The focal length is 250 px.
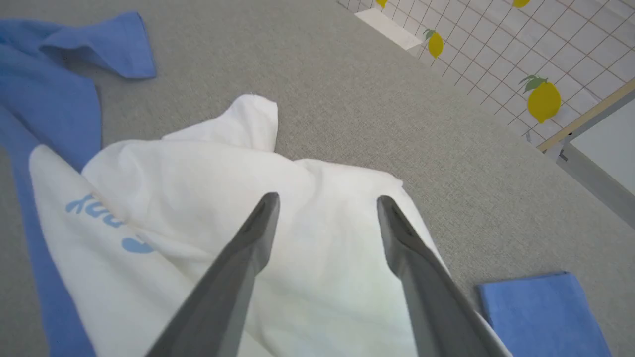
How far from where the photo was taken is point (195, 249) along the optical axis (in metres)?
0.142

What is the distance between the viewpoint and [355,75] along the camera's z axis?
272 millimetres

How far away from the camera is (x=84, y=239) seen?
124 millimetres

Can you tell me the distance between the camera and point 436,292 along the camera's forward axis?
0.064m

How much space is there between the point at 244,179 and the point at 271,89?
0.373ft

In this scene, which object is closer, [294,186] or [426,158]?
[294,186]

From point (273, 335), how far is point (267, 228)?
95 millimetres

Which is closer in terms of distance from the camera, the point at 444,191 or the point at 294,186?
the point at 294,186

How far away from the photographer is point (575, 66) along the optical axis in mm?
533

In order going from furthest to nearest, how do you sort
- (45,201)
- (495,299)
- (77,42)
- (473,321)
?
1. (77,42)
2. (495,299)
3. (45,201)
4. (473,321)

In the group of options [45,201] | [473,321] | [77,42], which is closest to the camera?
[473,321]

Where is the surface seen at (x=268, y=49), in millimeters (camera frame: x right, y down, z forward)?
(-54, -141, 268)

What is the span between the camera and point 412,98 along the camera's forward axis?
0.889ft

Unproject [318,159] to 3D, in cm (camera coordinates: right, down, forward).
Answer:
(0.1, -1.4, 20.5)

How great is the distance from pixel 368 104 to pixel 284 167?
12.7cm

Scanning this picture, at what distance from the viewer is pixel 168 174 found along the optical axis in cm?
15.6

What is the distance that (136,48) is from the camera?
0.230 m

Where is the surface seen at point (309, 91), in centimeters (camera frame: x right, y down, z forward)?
(-0.7, -8.6, 24.5)

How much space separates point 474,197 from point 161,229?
0.806ft

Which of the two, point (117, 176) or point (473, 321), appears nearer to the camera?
point (473, 321)

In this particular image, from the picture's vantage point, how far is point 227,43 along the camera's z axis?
0.263 meters

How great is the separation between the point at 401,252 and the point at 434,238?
0.130 metres

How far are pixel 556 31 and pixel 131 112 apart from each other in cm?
82.8
